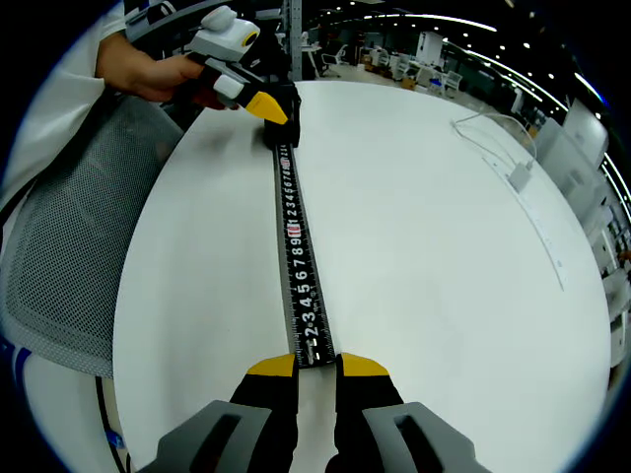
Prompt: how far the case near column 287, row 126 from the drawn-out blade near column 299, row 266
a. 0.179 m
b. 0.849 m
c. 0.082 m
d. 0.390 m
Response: a.

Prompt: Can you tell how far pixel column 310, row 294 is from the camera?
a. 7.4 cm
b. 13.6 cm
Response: b.

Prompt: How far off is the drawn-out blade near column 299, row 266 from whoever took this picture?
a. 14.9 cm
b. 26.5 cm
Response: a.

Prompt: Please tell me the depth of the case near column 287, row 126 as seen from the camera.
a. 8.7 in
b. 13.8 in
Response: a.

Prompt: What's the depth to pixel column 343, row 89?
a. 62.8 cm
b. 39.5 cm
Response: b.

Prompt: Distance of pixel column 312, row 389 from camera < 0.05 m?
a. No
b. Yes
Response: a.

